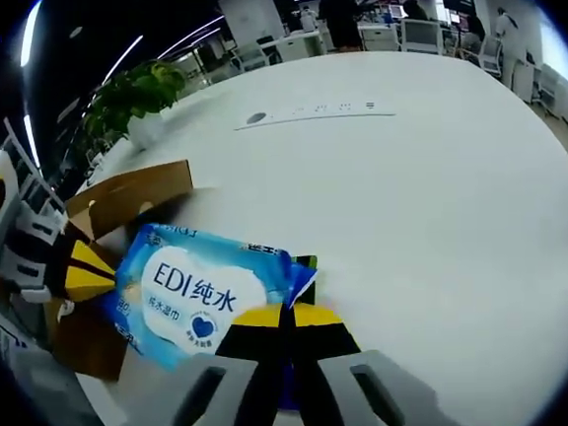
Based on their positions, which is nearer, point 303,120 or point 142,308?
point 142,308

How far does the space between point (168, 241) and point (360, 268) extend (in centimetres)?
15.9

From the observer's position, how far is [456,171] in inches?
6.40

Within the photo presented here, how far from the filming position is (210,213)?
238 millimetres

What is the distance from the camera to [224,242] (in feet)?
0.484

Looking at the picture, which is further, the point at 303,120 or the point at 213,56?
the point at 213,56

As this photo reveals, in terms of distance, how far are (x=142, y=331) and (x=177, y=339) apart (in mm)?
39

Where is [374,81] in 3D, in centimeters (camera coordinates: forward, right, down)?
(35.6, 19.6, -28.7)

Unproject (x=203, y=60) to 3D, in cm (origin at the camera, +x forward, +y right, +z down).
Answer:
(427.3, -222.8, -418.8)

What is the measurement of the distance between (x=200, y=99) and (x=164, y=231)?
31.87 inches

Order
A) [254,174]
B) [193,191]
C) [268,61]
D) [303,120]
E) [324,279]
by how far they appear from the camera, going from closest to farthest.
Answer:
[324,279] → [254,174] → [193,191] → [303,120] → [268,61]

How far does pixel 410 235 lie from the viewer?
0.476ft

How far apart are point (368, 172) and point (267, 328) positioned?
17.9 centimetres

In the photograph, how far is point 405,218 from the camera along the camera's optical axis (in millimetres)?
155

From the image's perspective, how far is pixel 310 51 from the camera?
223.5 centimetres

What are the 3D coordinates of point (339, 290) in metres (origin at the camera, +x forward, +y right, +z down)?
(0.140, 0.040, 0.056)

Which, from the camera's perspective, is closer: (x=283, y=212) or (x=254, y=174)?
(x=283, y=212)

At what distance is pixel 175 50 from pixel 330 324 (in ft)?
22.785

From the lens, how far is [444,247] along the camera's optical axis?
12.7 cm

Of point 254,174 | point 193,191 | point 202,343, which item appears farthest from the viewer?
point 193,191

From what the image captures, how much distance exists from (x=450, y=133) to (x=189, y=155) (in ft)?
1.459

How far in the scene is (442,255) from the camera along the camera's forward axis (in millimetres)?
124

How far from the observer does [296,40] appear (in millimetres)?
2084
